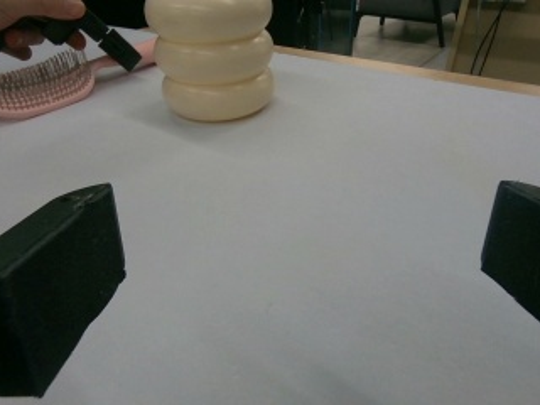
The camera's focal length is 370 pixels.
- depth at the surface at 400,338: 0.15 meters.
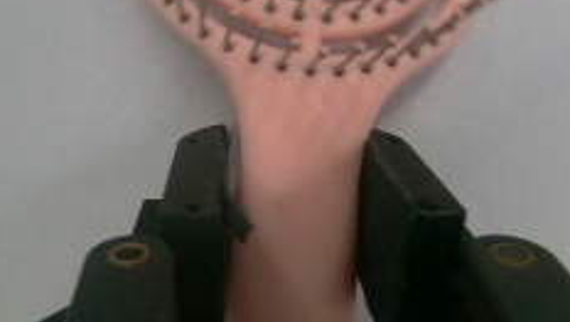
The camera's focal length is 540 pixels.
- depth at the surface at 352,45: 0.09 meters.
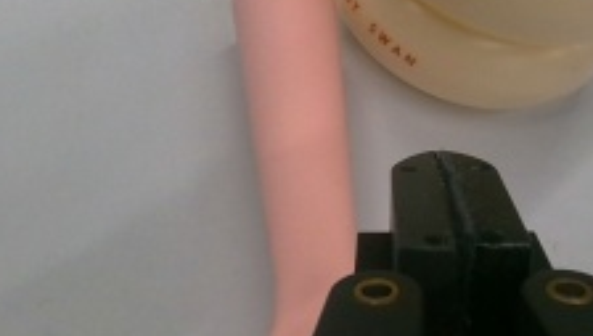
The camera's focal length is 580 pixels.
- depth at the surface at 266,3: 0.17 meters.
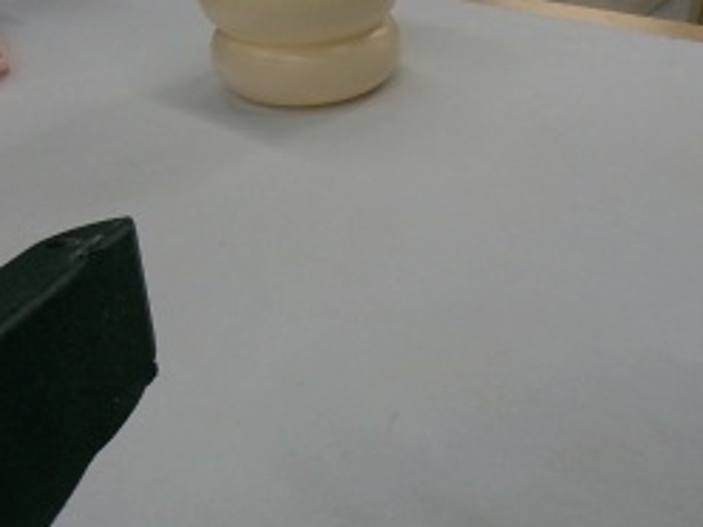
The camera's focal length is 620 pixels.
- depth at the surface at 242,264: 0.22 meters.
